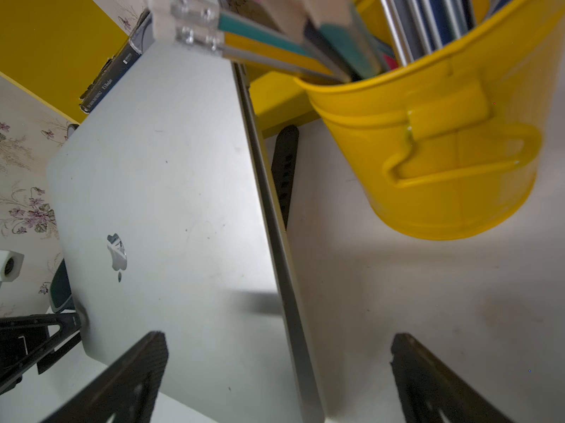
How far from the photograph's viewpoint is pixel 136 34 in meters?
0.252

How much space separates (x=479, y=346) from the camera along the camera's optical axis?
0.118m

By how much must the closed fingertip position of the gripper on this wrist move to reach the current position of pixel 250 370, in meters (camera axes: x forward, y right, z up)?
(0.027, -0.014, -0.027)

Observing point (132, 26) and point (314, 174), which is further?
point (132, 26)

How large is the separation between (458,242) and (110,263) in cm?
26.3

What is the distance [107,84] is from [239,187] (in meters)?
0.340

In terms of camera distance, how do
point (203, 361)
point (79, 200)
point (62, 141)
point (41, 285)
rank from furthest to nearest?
1. point (62, 141)
2. point (41, 285)
3. point (79, 200)
4. point (203, 361)

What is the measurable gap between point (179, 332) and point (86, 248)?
155 millimetres

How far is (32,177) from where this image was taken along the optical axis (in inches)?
22.53

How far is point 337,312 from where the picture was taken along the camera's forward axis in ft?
0.530

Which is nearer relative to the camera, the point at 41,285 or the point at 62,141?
the point at 41,285

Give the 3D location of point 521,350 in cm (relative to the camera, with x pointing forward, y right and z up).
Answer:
(11.0, 10.6, -5.8)

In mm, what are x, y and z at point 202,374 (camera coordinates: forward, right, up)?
(147, -50, -96)

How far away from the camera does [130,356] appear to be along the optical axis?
79mm

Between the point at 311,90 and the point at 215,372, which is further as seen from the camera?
the point at 215,372

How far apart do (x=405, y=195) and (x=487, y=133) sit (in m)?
0.040

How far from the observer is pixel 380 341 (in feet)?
0.463

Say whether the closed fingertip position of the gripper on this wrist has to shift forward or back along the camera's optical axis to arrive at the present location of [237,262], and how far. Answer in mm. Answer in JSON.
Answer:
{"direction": "forward", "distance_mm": 22}

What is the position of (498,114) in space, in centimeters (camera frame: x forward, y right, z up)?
(7.8, 6.9, 2.9)

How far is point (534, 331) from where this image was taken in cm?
11.1

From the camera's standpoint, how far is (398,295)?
147mm

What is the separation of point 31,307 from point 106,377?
0.754 m

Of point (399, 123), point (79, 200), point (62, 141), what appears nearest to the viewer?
point (399, 123)

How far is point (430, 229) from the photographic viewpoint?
13.8 centimetres

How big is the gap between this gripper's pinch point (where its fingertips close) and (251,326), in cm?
2.6

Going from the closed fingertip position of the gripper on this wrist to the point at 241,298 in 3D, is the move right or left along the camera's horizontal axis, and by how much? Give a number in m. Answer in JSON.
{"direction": "left", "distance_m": 0.018}

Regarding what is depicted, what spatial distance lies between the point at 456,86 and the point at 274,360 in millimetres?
121
